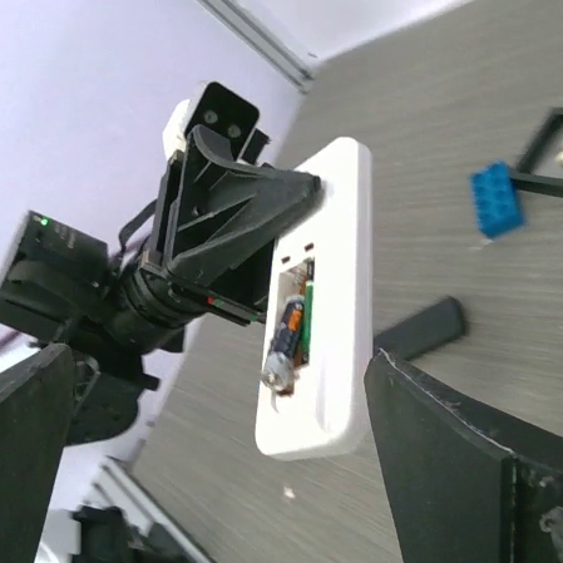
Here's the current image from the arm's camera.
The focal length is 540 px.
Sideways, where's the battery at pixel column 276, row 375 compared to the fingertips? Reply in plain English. The horizontal offset in the image from the tool tip to the battery at pixel column 276, row 375 is 2.0 cm to the right.
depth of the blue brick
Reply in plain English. The range from the camera to the blue brick is 44.7 cm.
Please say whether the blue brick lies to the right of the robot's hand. yes
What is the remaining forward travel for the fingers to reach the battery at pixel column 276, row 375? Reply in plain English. Depth-wise, along the approach, the battery at pixel column 276, row 375 lies in front of the fingers by 2.2 cm.
